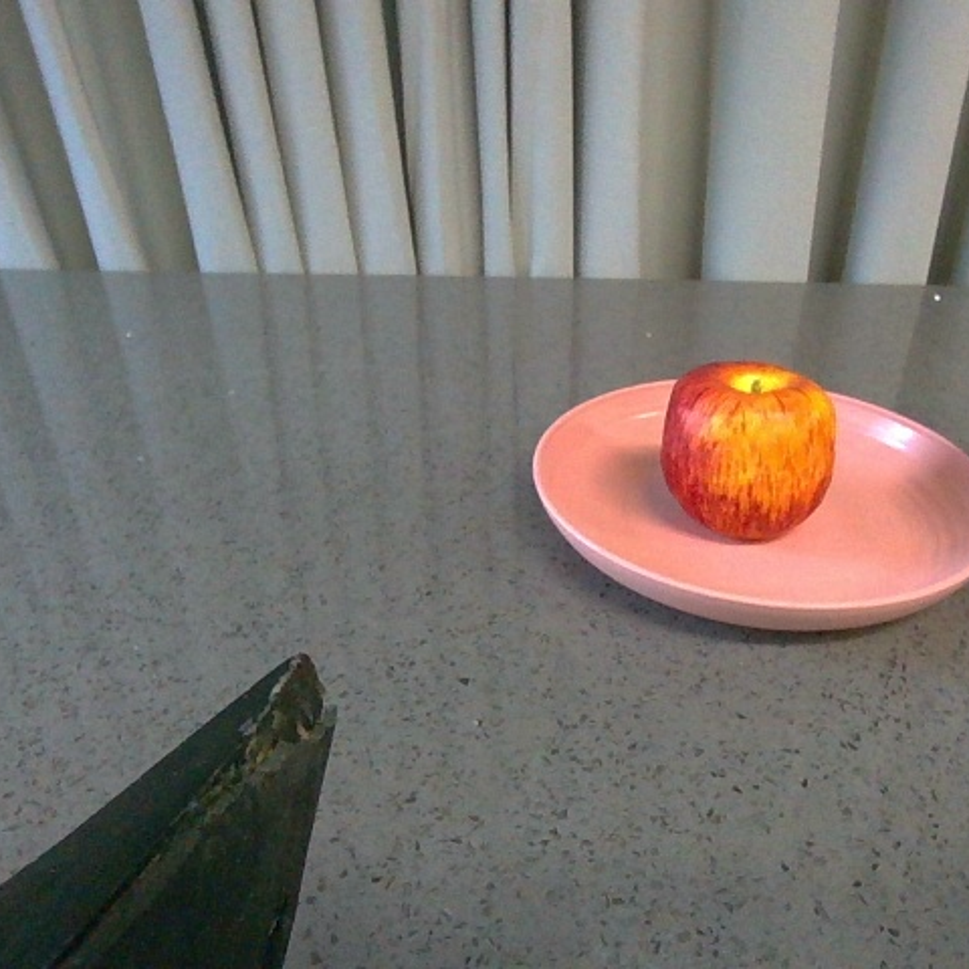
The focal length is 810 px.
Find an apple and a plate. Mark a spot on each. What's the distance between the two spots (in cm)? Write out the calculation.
Apple: at (747, 451), depth ≈ 30.0 cm
Plate: at (897, 556), depth ≈ 32.9 cm
Gap in the image plane ≈ 7.9 cm
Depth gap = 32.9 - 30.0 = 2.9 cm
Straight-line distance = √(gap in the image plane² + depth gap²) = √(7.9² + 2.9²) = 8.4 cm
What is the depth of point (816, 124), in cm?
66.0
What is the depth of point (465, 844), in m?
0.21
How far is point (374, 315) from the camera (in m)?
0.61
